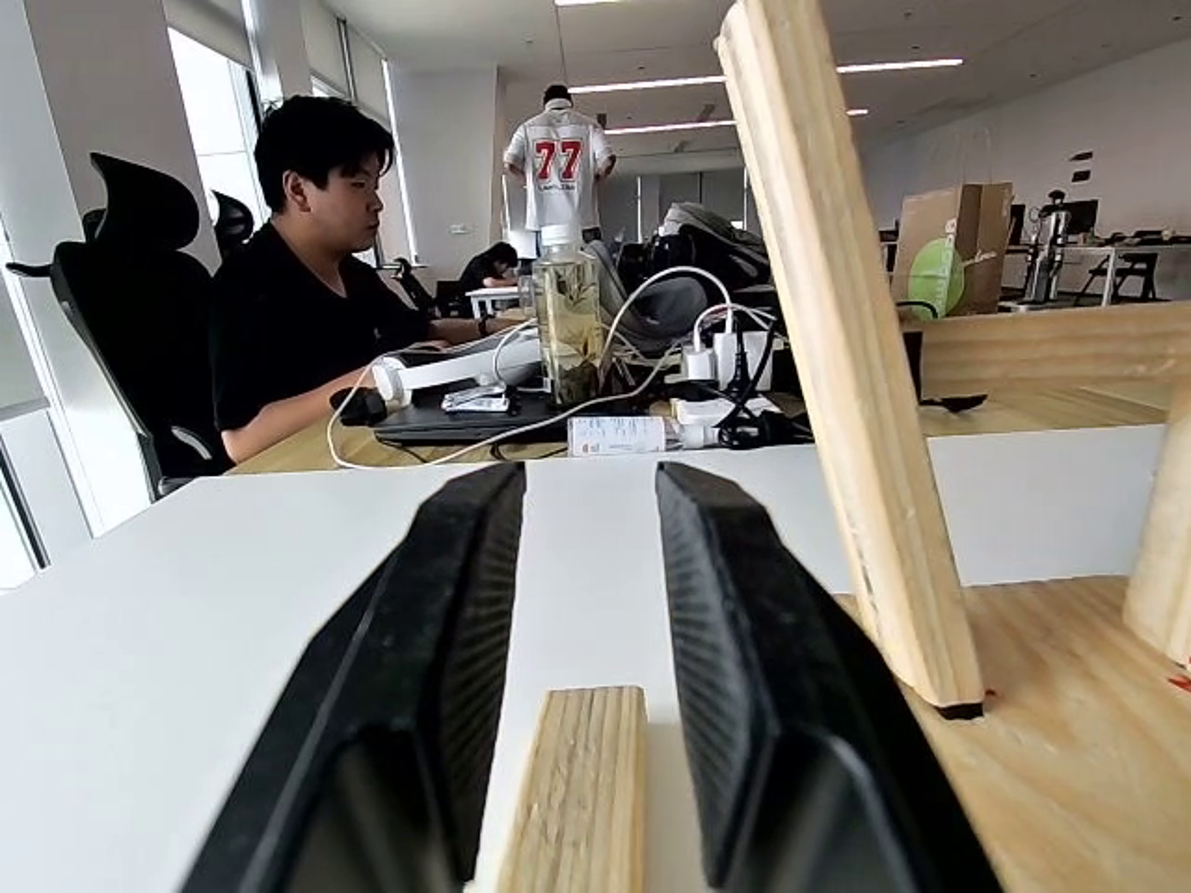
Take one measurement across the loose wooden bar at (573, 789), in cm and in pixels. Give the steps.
True size: about 3.8 cm
Endpoints: (518, 789), (644, 789)
Apparent size = 644 - 518 = 126 px
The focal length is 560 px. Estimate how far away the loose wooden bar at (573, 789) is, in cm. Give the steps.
Depth = focal length * true size / apparent size = 560 * 3.8 / 126 = 16.9 cm
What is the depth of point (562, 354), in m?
0.58
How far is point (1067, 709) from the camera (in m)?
0.17
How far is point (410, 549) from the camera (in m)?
0.07
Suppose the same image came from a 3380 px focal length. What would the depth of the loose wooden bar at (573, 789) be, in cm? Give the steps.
Depth = focal length * true size / apparent size = 3380 * 3.8 / 126 = 101.9 cm
